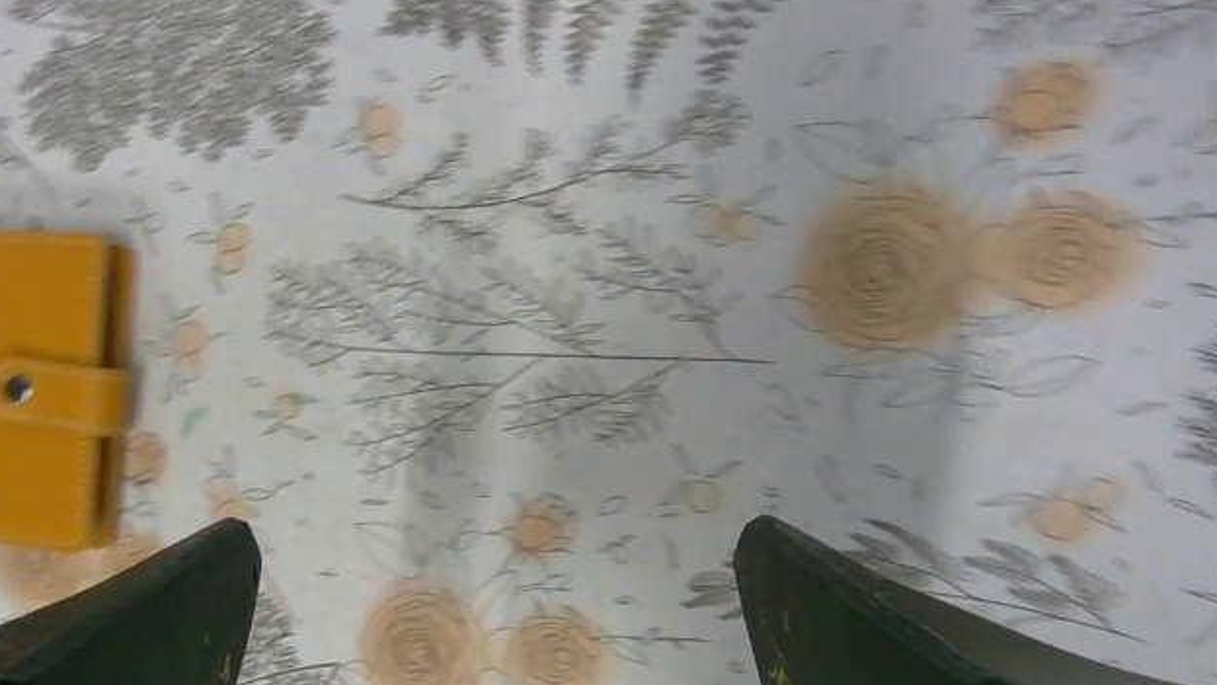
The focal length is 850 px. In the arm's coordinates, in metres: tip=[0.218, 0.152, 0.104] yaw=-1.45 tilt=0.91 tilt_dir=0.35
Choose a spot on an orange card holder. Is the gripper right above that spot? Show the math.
Orange card holder: pixel (28, 287)
Going straight down, the gripper lands at: (593, 496)
Offset right in the picture ≈ -0.184 m
Offset up in the picture ≈ 0.067 m
Picture right, in the arm's axes = (cos(yaw), sin(yaw)) = (cos(-1.45), sin(-1.45)) = (0.121, -0.993)
Picture up, in the arm's axes = (-sin(yaw), cos(yaw)) = (0.993, 0.121)
Move = offset right · picture right + offset up · picture up = -0.184 · (0.121, -0.993) + 0.067 · (0.993, 0.121) = (0.044, 0.191) m
Target = tip + move = (0.218, 0.152) + (0.044, 0.191) = (0.262, 0.343) m
Length of the move = √(0.044² + 0.191²) = 0.196 m
Lined up (within 0.02 m)? 0.196 ≥ 0.02, so no
